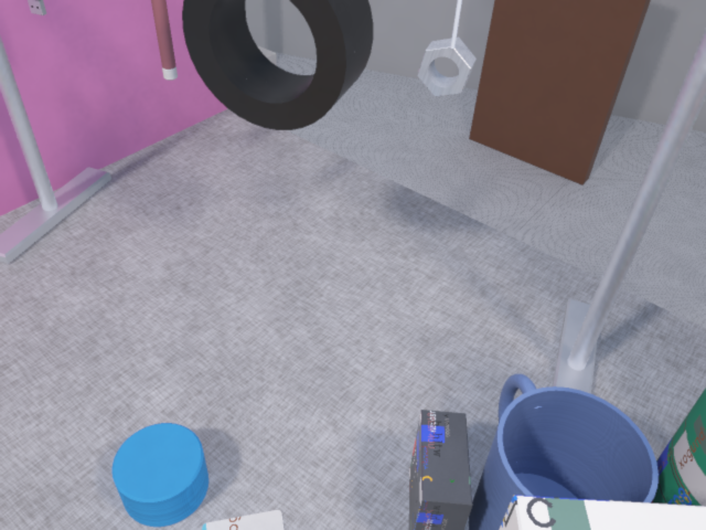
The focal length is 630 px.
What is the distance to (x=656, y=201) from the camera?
411 millimetres

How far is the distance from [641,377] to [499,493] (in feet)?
0.784

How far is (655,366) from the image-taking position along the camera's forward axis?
0.549m

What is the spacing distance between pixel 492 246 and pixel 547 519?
48.0 centimetres

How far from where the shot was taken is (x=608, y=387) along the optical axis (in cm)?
53.0

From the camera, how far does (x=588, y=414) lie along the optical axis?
402 mm

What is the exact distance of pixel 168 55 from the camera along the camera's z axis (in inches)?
18.97

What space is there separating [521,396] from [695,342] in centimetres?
27.5

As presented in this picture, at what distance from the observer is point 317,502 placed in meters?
0.442

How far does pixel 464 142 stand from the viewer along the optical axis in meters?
2.645

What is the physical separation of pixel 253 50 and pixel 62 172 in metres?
0.362

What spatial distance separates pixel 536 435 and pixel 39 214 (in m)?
0.531

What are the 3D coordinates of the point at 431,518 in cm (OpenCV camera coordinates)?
(4.7, 15.2, 37.8)

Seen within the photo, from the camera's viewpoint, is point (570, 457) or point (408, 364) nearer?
point (570, 457)

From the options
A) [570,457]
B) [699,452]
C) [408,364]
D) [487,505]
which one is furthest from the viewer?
[408,364]

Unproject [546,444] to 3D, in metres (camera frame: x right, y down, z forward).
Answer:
(0.134, 0.124, 0.435)

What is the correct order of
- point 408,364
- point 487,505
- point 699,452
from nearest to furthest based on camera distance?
1. point 699,452
2. point 487,505
3. point 408,364

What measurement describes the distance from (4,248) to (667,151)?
58.0cm

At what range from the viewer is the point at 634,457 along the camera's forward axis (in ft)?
1.247

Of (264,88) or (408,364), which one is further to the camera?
(408,364)

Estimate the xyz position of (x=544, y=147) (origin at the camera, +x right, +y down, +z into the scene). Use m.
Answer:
(0.749, -0.460, 2.458)

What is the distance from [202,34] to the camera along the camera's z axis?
0.408 meters
